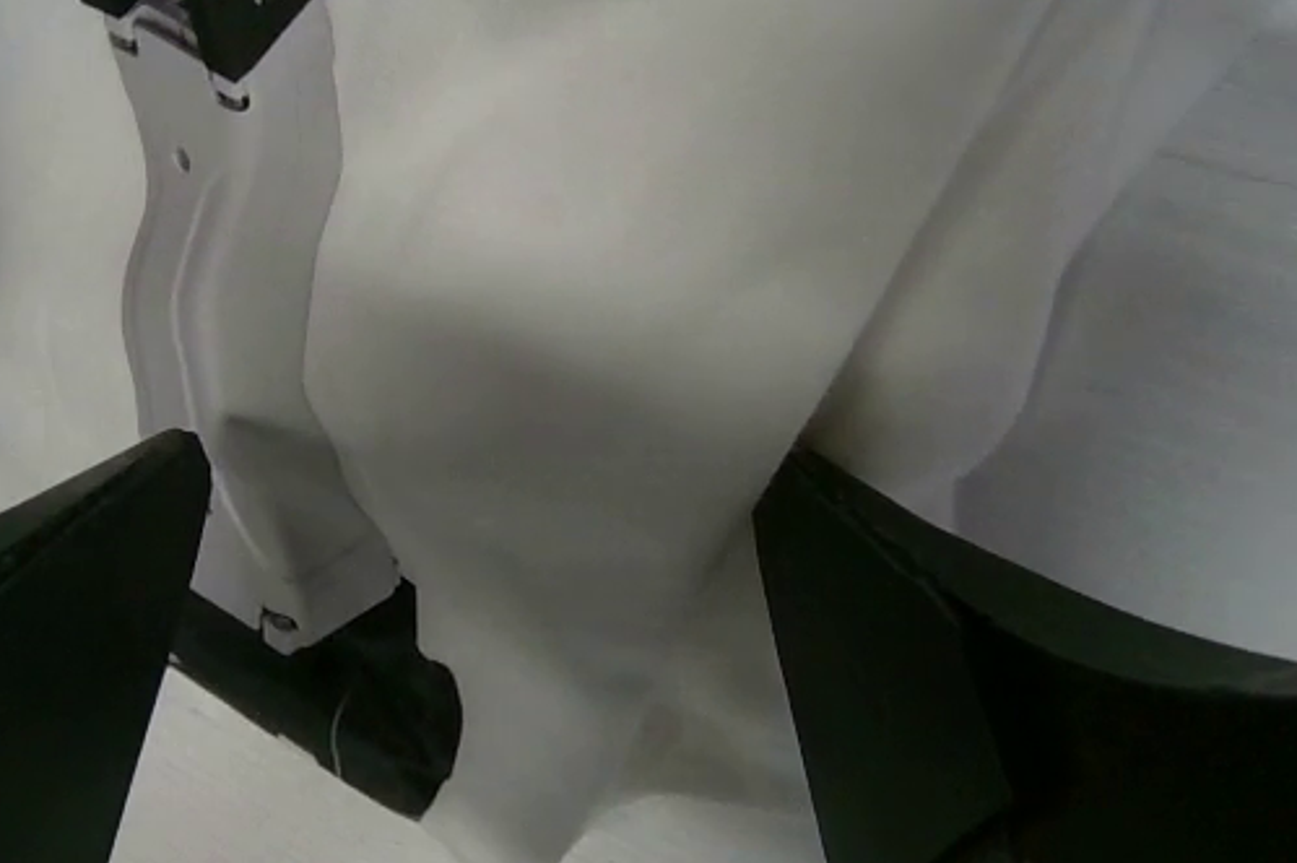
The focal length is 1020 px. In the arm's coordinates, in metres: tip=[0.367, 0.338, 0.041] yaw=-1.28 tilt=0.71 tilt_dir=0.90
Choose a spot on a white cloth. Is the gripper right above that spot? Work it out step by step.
White cloth: at (770, 29)
Spot straight below the gripper: (477, 459)
Offset right in the image ≈ 0.039 m
Offset up in the image ≈ 0.061 m
Image right, in the arm's axes = (cos(yaw), sin(yaw)) = (cos(-1.28), sin(-1.28)) = (0.287, -0.958)
Image up, in the arm's axes = (-sin(yaw), cos(yaw)) = (0.958, 0.287)
Move = offset right * image right + offset up * image up = 0.039 * (0.287, -0.958) + 0.061 * (0.958, 0.287) = (0.070, -0.020) m
Target = tip + move = (0.367, 0.338) + (0.070, -0.020) = (0.437, 0.318) m
Length of the move = sqrt(0.070^2 + (-0.020)^2) = 0.073 m
Lined up (within 0.02 m)? 0.073 >= 0.02, so no
